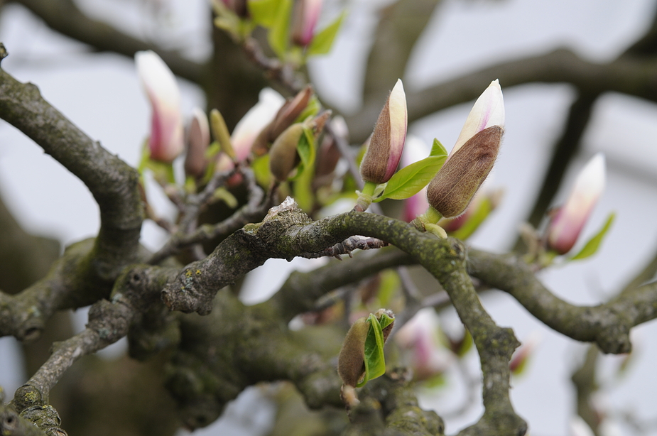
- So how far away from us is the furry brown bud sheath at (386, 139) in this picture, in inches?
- 12.7 inches
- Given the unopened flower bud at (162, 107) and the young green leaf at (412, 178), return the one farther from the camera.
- The unopened flower bud
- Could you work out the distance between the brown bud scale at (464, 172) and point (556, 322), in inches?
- 5.0 inches
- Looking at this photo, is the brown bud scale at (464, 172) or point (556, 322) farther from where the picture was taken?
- Point (556, 322)
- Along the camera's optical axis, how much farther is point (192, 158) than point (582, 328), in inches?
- 2.4 inches
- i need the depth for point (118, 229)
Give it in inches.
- 15.3 inches
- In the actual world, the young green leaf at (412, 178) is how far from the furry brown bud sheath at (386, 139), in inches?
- 0.8 inches
